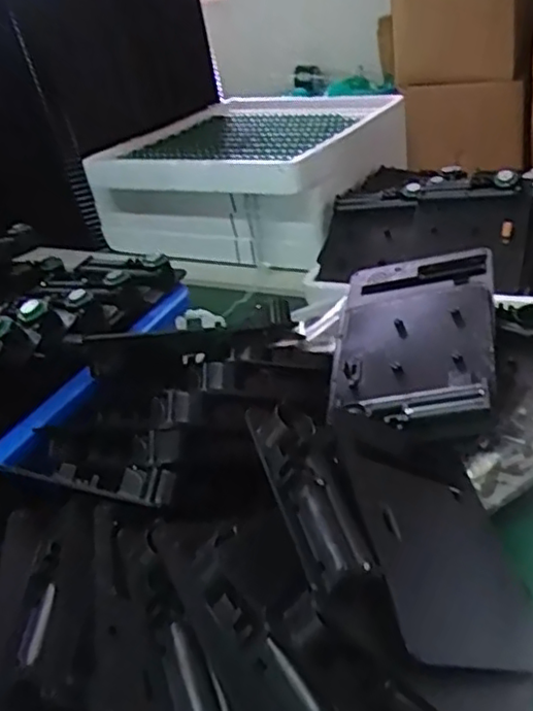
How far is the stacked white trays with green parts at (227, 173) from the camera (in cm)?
86.4
